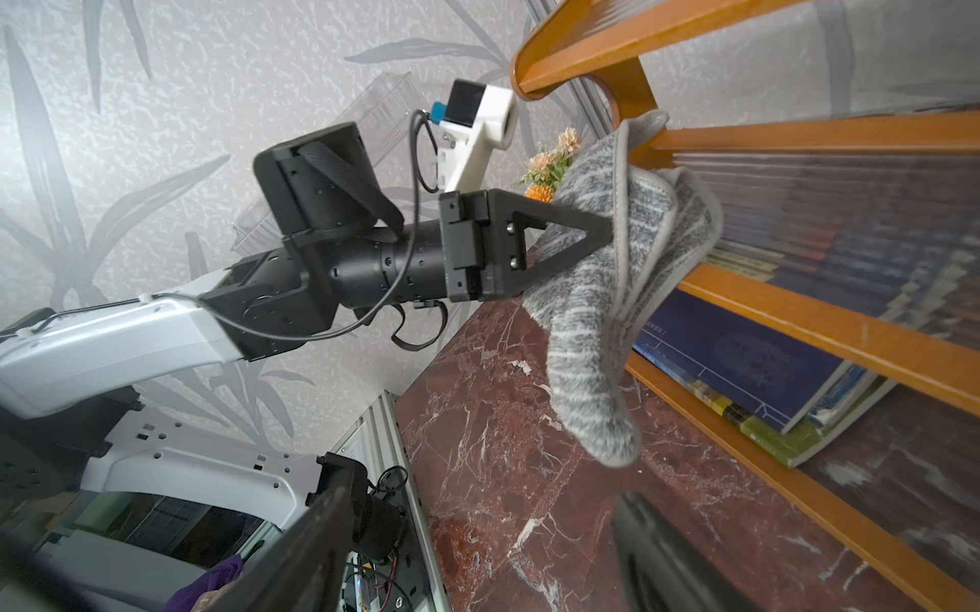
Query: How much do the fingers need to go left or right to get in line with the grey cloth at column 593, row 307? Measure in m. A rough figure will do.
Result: 0.07m right.
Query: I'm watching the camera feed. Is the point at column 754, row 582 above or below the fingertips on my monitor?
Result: Below.
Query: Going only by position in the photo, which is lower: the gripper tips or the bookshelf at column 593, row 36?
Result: The gripper tips.
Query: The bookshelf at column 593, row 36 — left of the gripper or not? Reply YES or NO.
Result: NO.
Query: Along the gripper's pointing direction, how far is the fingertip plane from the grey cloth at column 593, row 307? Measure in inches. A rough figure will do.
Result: 5in.
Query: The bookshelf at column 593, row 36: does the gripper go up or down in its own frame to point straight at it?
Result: Up.
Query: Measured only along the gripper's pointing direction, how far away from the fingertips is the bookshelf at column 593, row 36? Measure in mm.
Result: 209mm.
